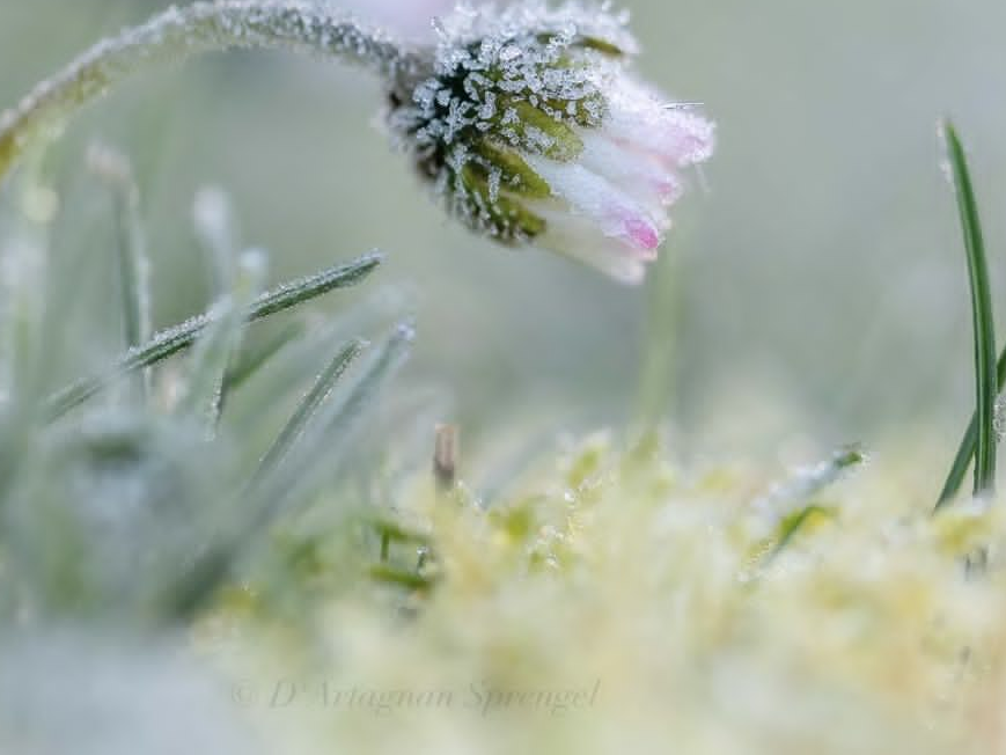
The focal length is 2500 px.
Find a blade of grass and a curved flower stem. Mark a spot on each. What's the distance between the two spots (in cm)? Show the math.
Blade of grass: at (977, 314), depth ≈ 12.1 cm
Curved flower stem: at (56, 109), depth ≈ 13.6 cm
Difference across the image ≈ 4.8 cm
Depth difference = 13.6 − 12.1 = 1.5 cm
Distance = √(difference across the image² + depth difference²) = √(4.8² + 1.5²) = 5.0 cm
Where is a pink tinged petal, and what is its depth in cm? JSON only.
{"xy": [597, 220], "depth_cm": 13.4}
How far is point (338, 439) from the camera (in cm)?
10.8
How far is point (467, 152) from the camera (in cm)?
13.8
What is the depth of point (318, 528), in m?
0.106
